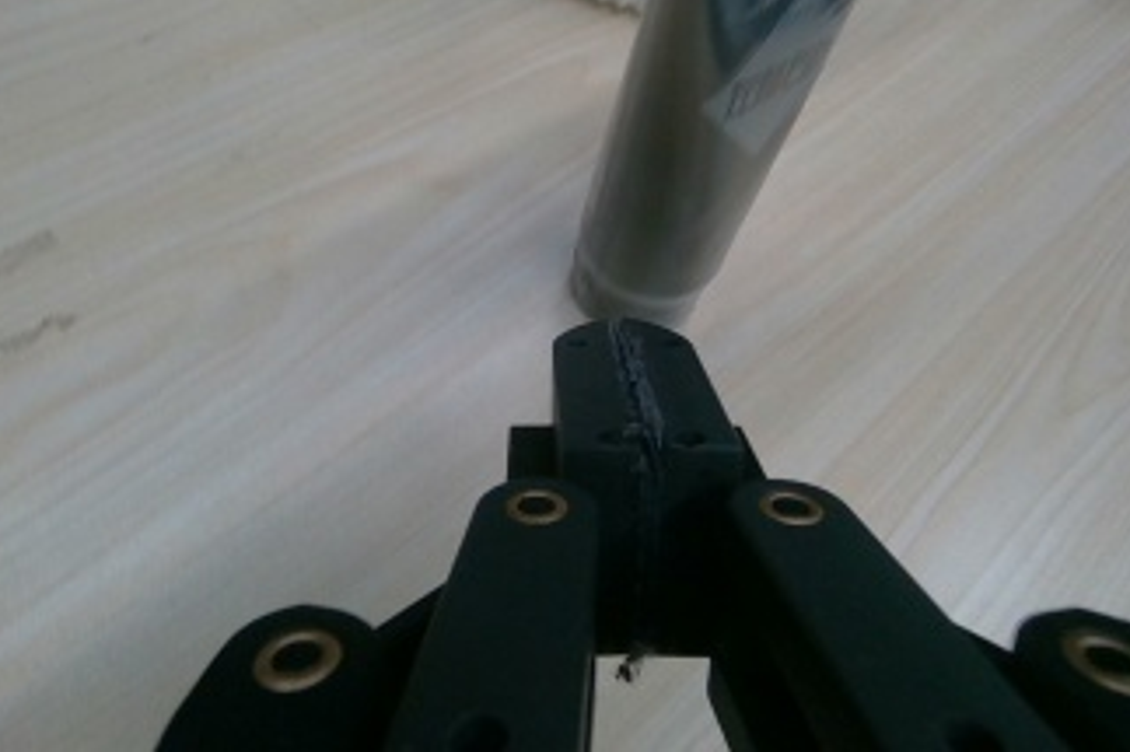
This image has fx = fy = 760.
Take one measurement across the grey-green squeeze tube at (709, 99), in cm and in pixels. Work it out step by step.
True size ≈ 3.8 cm
Edge pixels: (631, 60), (785, 137)
Size in the image = sqrt((785 - 631)^2 + (137 - 60)^2) = 172 px
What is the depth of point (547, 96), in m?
0.256
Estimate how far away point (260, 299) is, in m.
0.205
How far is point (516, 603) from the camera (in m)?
0.060
